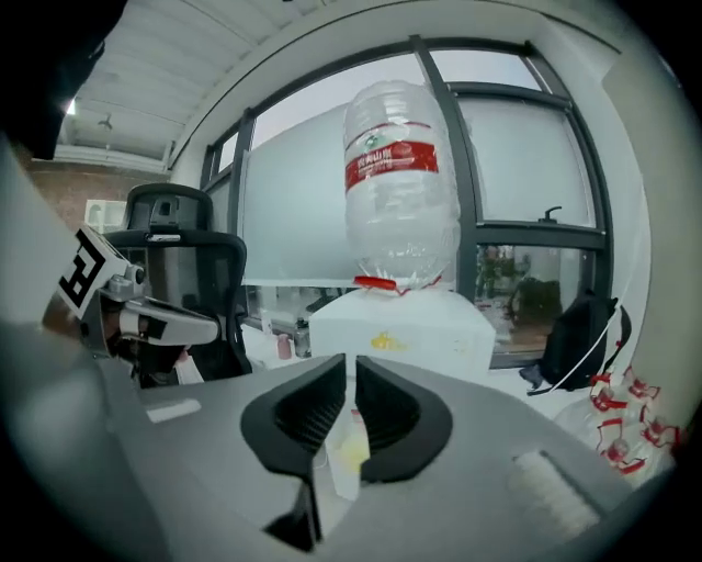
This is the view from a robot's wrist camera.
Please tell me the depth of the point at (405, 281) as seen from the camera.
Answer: about 0.280 m
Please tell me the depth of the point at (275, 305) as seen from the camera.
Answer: about 1.322 m
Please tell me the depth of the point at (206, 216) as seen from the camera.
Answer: about 0.422 m
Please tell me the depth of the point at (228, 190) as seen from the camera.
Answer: about 1.355 m
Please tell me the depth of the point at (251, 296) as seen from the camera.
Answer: about 1.437 m
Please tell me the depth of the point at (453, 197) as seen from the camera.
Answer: about 0.243 m
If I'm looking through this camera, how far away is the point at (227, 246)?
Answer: about 0.448 m
